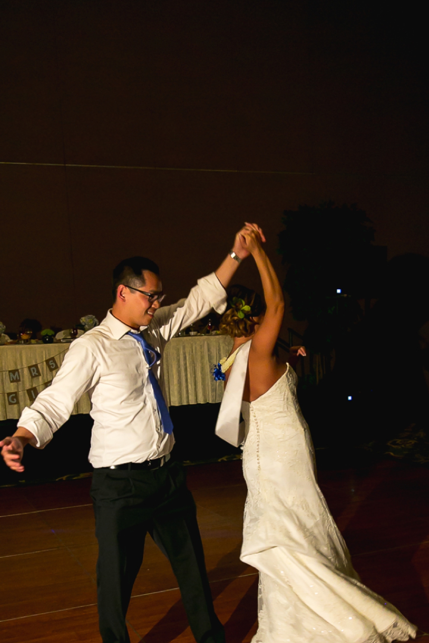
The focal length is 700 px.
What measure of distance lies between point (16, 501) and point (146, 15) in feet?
20.1

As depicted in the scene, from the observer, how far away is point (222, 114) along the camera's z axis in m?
9.05

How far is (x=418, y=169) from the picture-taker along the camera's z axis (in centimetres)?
1006

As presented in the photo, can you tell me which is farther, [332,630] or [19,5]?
[19,5]

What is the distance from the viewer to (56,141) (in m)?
8.30

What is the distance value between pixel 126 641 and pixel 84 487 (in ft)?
11.3

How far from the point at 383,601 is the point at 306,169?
7304 mm

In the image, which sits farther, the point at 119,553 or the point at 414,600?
the point at 414,600

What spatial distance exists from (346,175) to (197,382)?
167 inches

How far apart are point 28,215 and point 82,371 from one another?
5.94 meters

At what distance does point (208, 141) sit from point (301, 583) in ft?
22.9

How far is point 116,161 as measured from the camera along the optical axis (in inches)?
337

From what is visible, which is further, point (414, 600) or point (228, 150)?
point (228, 150)

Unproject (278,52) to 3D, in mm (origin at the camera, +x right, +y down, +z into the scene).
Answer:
(845, -3556, 9331)

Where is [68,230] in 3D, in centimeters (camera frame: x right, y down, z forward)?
(-174, -108, 835)

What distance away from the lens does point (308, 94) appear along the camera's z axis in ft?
31.1

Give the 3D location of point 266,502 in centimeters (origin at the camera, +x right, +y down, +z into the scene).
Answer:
(23, 80, 307)

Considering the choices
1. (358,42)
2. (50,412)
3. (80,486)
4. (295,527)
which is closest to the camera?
(50,412)

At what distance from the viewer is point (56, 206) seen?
8.29 m

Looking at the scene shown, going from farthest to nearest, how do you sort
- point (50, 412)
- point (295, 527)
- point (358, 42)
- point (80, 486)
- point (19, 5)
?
point (358, 42) → point (19, 5) → point (80, 486) → point (295, 527) → point (50, 412)

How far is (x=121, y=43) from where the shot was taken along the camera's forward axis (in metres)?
8.59

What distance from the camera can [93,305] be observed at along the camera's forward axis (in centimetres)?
847

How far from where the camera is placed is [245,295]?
326cm
